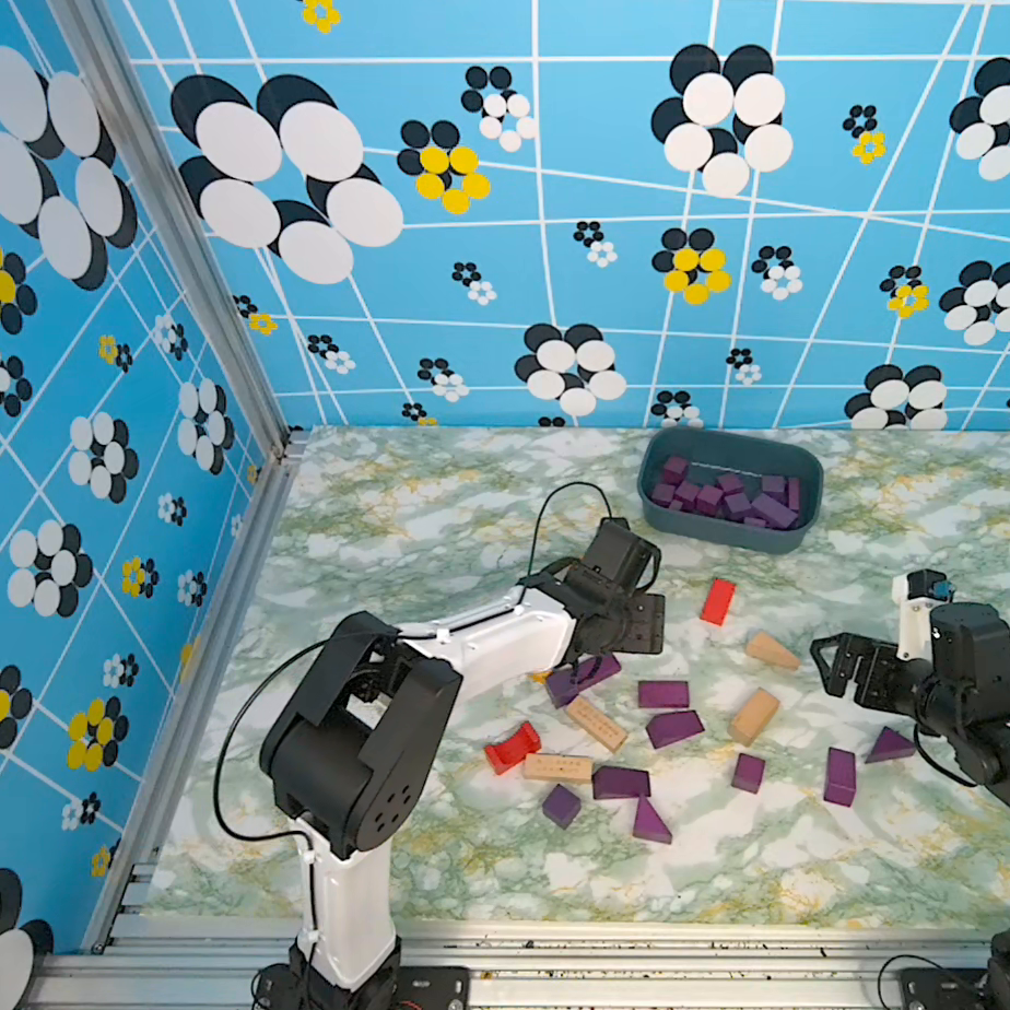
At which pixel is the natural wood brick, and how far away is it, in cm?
(758, 711), 92.9 cm
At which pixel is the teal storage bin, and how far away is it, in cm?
(737, 492), 112.3 cm
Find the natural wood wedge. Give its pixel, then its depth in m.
(763, 646), 0.977 m
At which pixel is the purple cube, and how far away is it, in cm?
(750, 771), 88.0 cm
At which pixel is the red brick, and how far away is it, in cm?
(718, 597), 104.4 cm
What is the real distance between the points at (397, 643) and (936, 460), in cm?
92.4
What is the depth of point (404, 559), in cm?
109.6
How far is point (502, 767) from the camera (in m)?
0.89
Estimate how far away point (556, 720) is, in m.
0.94
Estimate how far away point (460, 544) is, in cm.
110.8
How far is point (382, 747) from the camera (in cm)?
49.8
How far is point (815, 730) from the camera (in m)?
0.94
